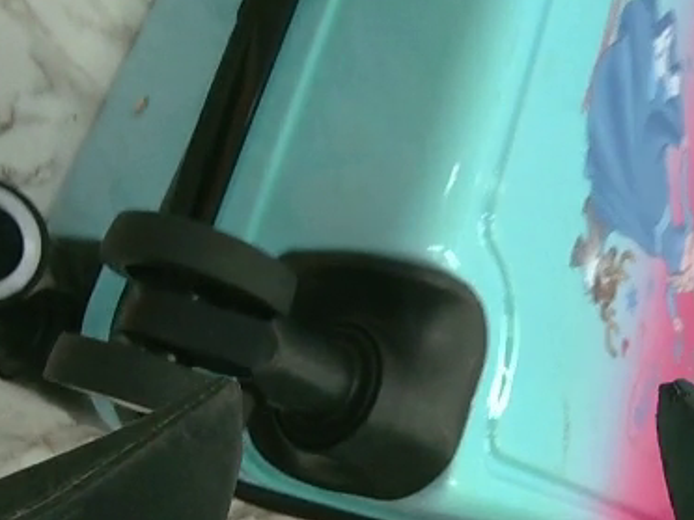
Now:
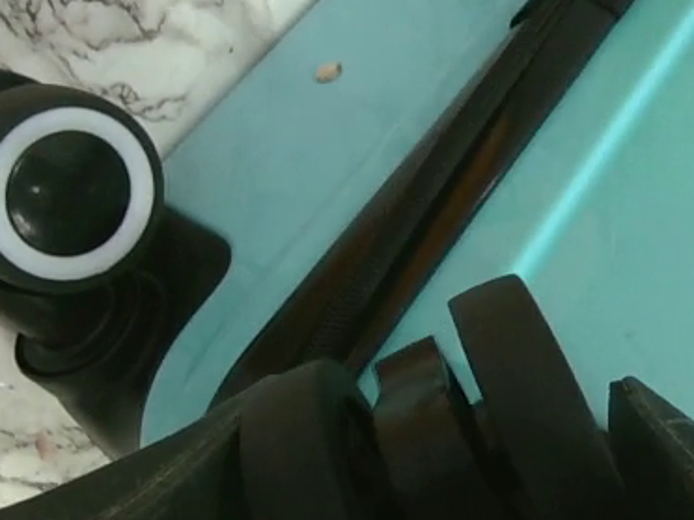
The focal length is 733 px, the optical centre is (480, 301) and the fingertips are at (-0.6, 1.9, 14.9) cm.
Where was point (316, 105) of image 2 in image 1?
[138, 130]
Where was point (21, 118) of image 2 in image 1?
out of view
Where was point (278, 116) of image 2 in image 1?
[117, 148]
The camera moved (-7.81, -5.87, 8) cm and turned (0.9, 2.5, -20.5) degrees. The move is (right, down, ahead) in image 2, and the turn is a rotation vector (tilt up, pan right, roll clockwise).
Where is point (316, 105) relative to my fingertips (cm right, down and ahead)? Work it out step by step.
In image 1: (138, 130)
Lens distortion: small
Without the rotation = (138, 130) rotated by (-0.9, -2.5, 20.5) degrees = (182, 23)
Shift in x = 182 - 316 = -134 px
Pixels from centre = 182 - 480 = -298 px
Depth = (focal length × move right - pixels from centre × move ahead) / shift = (733 × (-7.81) - (-298) × 8) / (-134) = (-5724.73 - (-2384)) / (-134) = -3340.73 / (-134) = 24.9 cm
Right of the camera = (x - centre x) × depth / focal length = (316 - 480) × 24.9 / 733 = -5.6 cm
Down from the camera = (y - centre y) × depth / focal length = (105 - 301) × 24.9 / 733 = -6.7 cm
Offset = (right, down, depth) - fingertips = (-5.6, -6.7, 24.9) - (-0.6, 1.9, 14.9) = (-5.0, -8.6, 10.0) cm
Between the fingers? no
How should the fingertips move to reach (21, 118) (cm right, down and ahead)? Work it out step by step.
In image 1: out of view, so can't triangulate
Depth ≈ 17.5 cm
Right of the camera = (x - centre x) × depth / focal length = (21 - 480) × 17.5 / 733 = -11.0 cm
Down from the camera = (y - centre y) × depth / focal length = (118 - 301) × 17.5 / 733 = -4.4 cm
Offset = (right, down, depth) - fingertips = (-11.0, -4.4, 17.5) - (-0.6, 1.9, 14.9) = (-10.4, -6.3, 2.6) cm
Between the fingers? no
